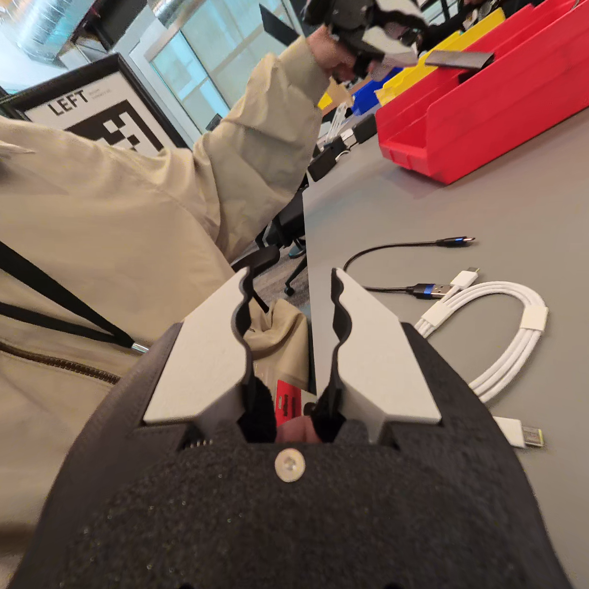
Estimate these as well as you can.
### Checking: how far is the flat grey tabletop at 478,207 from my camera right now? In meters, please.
0.269 meters.

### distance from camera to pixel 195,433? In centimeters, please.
6.3 centimeters.

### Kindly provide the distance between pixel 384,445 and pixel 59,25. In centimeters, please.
422.6 centimeters.

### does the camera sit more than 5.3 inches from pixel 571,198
Yes.

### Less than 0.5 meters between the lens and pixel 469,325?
Yes.

